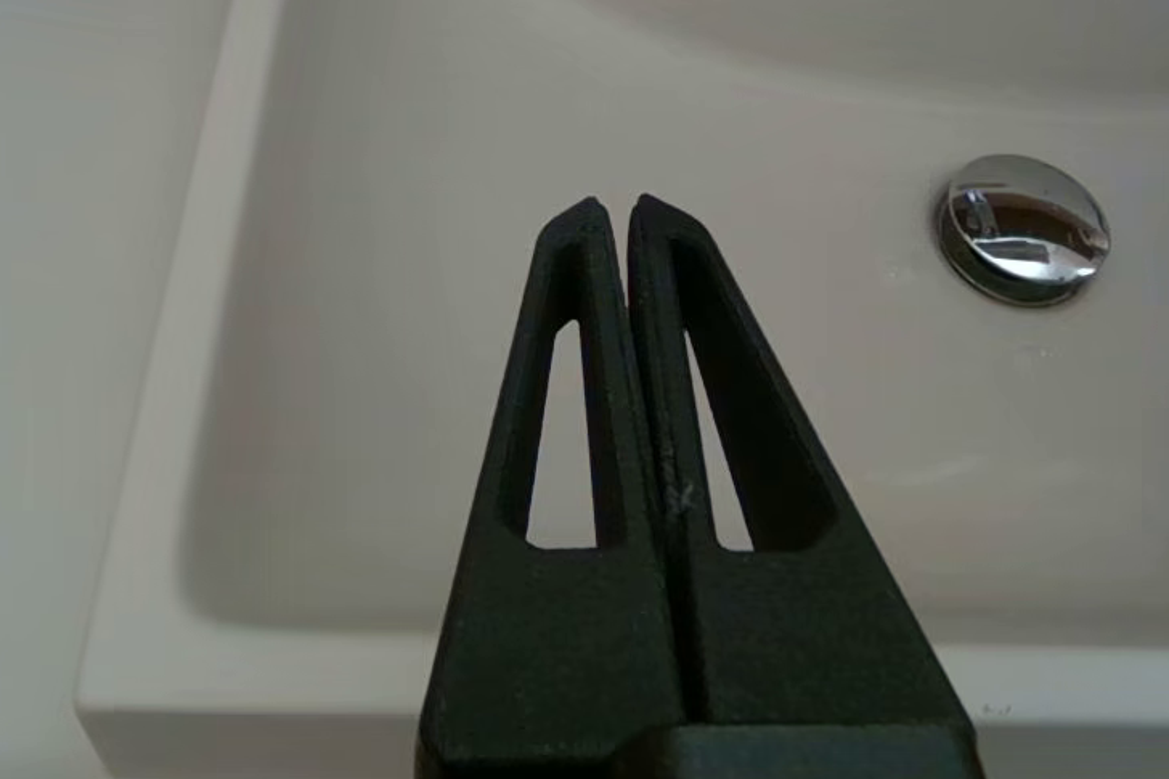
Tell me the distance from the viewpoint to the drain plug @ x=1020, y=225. 43.1 centimetres
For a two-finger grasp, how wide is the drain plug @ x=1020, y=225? 6.9 centimetres
